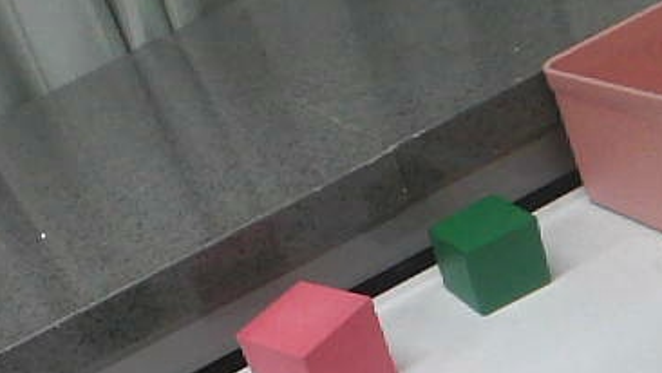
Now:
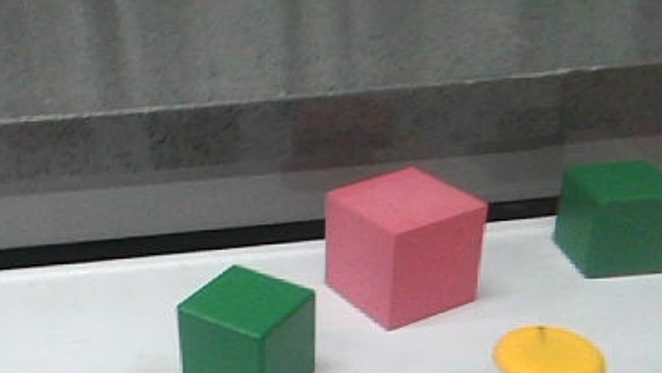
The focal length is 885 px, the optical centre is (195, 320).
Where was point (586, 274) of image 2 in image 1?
[482, 312]
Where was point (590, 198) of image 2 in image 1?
[456, 248]
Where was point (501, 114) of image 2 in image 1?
[357, 203]
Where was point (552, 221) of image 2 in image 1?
[438, 271]
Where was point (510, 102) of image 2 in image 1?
[360, 190]
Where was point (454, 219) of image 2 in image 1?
[347, 322]
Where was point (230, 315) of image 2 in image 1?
out of view
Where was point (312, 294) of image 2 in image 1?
out of view
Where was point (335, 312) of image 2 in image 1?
out of view
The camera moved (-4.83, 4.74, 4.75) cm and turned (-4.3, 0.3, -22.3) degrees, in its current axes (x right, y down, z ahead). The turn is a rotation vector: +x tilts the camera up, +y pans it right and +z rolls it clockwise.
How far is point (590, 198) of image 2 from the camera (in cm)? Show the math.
Match in image 1: (456, 248)
Lens distortion: small
With the camera's turn undone = (456, 248) rotated by (4.3, -0.3, 22.3) degrees = (473, 287)
Disparity in x = 473 - 590 = -117 px
Pixels from centre = 473 - 195 = 278 px
Depth = (focal length * move right - pixels from centre * move ahead) / disparity = (885 * (-4.83) - 278 * 4.75) / (-117) = (-4274.55 - 1320.5) / (-117) = -5595.05 / (-117) = 47.8 cm
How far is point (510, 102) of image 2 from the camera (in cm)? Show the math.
Match in image 1: (360, 190)
Lens distortion: small
With the camera's turn undone = (360, 190) rotated by (4.3, -0.3, 22.3) degrees = (407, 196)
Disparity in x = 407 - 510 = -103 px
Pixels from centre = 407 - 195 = 212 px
Depth = (focal length * move right - pixels from centre * move ahead) / disparity = (885 * (-4.83) - 212 * 4.75) / (-103) = (-4274.55 - 1007) / (-103) = -5281.55 / (-103) = 51.3 cm
